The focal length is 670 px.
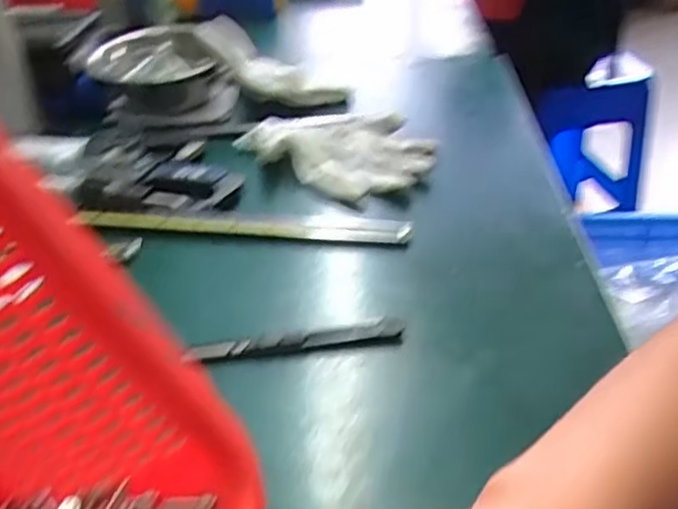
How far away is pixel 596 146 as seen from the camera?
5.049ft

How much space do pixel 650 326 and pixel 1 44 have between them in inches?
27.02

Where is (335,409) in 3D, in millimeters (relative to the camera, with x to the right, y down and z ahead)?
(-2, 80, 346)

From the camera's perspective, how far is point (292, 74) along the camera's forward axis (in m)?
0.571

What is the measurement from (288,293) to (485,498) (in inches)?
10.09

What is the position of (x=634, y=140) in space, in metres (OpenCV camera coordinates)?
(0.679, -0.261, 1.536)

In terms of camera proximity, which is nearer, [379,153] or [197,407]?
[197,407]

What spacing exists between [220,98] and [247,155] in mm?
105

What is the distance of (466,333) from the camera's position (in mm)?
384

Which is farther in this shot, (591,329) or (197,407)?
(591,329)

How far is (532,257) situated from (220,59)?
308mm

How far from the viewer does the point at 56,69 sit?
21.64 inches

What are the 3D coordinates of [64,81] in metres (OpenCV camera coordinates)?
(-0.228, -0.144, 0.556)

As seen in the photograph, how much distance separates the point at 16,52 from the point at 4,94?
35mm

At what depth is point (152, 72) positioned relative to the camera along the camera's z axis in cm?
59.6

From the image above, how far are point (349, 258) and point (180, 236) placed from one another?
4.62 inches

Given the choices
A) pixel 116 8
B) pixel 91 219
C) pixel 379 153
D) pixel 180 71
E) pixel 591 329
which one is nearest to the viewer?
pixel 591 329

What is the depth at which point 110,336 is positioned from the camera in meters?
0.241

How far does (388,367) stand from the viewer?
0.358 m

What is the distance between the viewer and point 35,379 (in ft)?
0.809

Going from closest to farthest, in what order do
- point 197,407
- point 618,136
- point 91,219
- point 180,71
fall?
point 197,407 < point 91,219 < point 180,71 < point 618,136

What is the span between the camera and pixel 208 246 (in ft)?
1.510

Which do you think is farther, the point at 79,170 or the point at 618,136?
the point at 618,136
